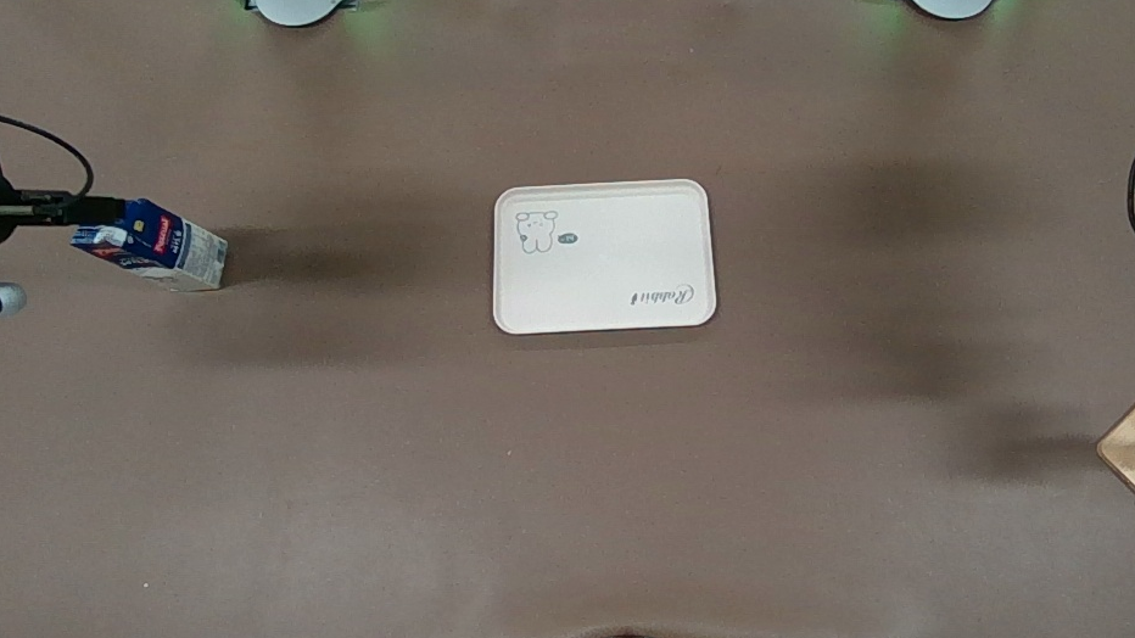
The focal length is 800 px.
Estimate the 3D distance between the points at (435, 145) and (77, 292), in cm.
54.0
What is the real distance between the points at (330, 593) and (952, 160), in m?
1.03
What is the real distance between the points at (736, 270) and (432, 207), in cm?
44.8
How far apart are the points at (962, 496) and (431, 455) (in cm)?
67.9
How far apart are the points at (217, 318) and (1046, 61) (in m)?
1.28
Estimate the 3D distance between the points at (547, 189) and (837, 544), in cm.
61.7
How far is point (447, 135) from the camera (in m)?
1.21
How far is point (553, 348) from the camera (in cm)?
109.1
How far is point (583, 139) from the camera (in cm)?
120.3
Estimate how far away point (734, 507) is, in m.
1.01
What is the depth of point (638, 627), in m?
0.94
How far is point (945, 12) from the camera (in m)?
1.24
